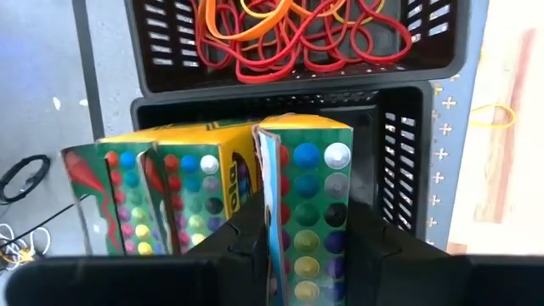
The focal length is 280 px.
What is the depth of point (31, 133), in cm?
151.3
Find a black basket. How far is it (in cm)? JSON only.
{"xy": [386, 110], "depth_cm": 16.6}
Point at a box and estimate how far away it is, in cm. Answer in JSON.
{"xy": [304, 140], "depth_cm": 7.4}
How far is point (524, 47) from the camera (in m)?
0.259
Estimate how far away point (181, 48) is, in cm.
17.1
